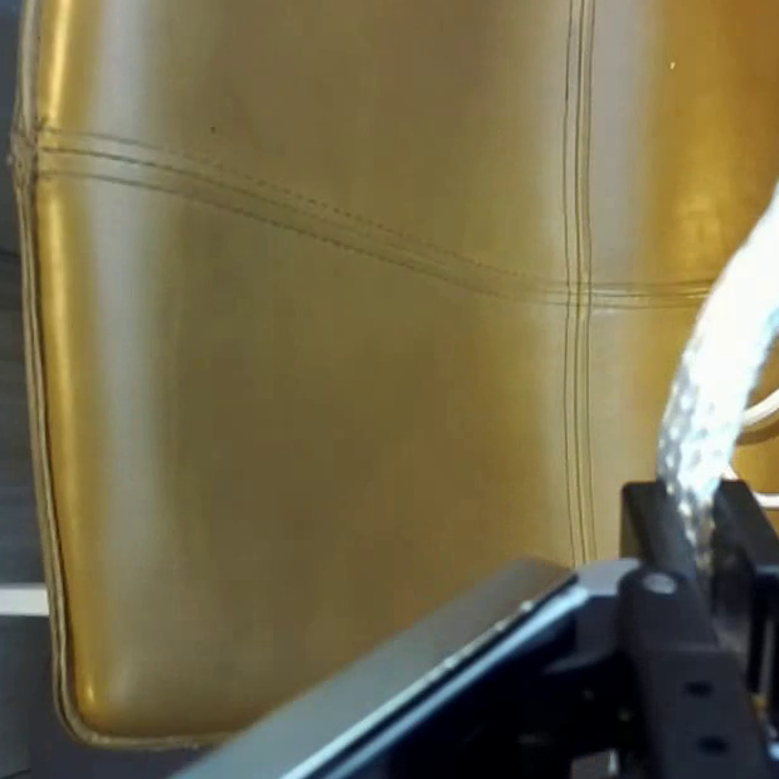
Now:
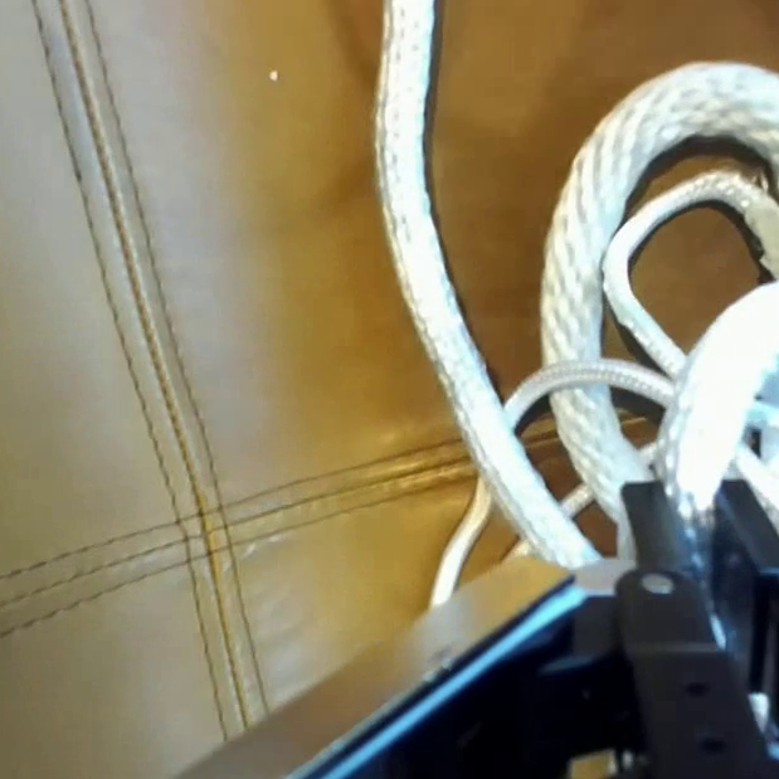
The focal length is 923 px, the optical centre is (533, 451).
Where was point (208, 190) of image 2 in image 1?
[624, 118]
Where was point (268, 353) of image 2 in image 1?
[634, 209]
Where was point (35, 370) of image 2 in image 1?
[524, 186]
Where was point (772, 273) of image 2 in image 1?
out of view
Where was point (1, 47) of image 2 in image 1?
[551, 29]
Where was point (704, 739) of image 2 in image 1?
on the gripper
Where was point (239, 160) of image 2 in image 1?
[644, 105]
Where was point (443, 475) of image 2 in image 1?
hidden
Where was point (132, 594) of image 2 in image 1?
[538, 312]
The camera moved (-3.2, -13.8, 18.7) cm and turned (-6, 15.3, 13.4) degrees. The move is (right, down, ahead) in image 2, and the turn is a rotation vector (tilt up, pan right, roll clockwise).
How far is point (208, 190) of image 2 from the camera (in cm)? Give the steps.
In image 1: (624, 118)
Lens distortion: small
With the camera's turn undone = (624, 118) rotated by (6, -15.3, -13.4) degrees = (278, 13)
Parallax in y = 13 - 190 = -177 px
Pixels from centre = 13 - 451 = -438 px
Depth = (focal length * move down - pixels from centre * move ahead) / parallax = (923 * (-13.8) - (-438) * 18.7) / (-177) = (-12737.4 - (-8190.6)) / (-177) = -4546.8 / (-177) = 25.7 cm
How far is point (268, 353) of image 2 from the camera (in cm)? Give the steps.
In image 1: (634, 209)
Lens distortion: small
With the camera's turn undone = (634, 209) rotated by (6, -15.3, -13.4) degrees = (313, 110)
Parallax in y = 110 - 353 = -243 px
Pixels from centre = 110 - 451 = -341 px
Depth = (focal length * move down - pixels from centre * move ahead) / parallax = (923 * (-13.8) - (-341) * 18.7) / (-243) = (-12737.4 - (-6376.7)) / (-243) = -6360.7 / (-243) = 26.2 cm
